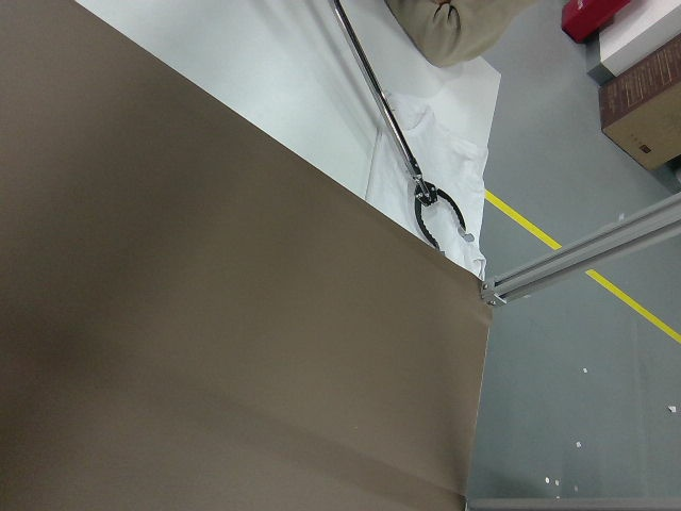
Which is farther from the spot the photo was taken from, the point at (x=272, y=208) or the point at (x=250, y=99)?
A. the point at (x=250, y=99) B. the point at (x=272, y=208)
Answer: A
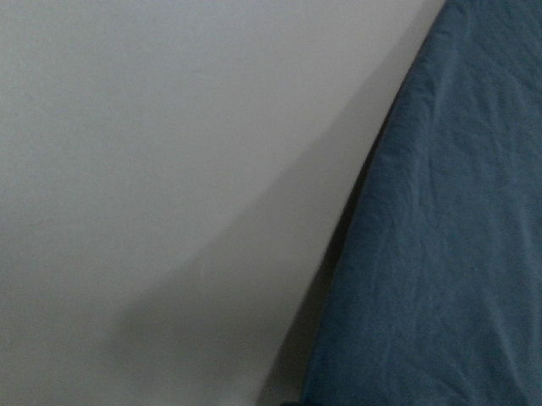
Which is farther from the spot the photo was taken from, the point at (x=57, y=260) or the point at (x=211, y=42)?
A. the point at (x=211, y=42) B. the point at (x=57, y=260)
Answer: A
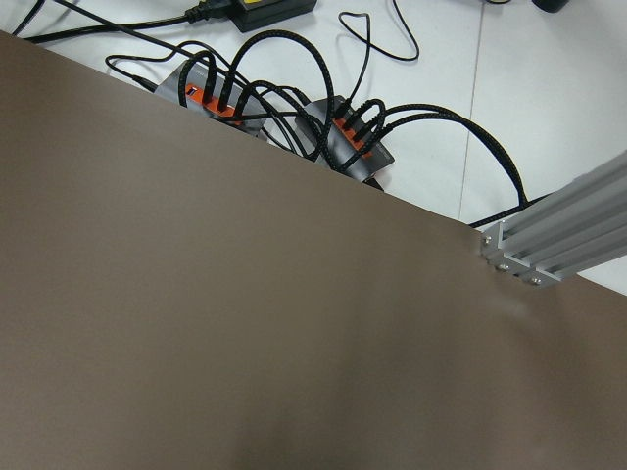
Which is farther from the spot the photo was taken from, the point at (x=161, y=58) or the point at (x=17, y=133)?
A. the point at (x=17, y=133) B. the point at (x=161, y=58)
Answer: B
